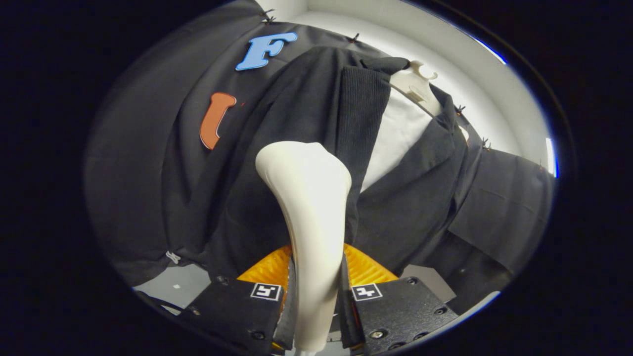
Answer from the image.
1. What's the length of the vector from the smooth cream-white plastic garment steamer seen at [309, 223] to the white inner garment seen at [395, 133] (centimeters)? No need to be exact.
It's about 17 cm.
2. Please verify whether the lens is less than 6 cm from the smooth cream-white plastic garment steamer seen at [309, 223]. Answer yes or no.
No.
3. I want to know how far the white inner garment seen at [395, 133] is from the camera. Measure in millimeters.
188 mm or so.
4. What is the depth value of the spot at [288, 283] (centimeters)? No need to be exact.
8 cm from the camera.
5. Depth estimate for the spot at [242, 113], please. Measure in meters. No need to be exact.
That's 0.20 m.
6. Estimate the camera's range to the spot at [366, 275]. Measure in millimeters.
I'd say 85 mm.
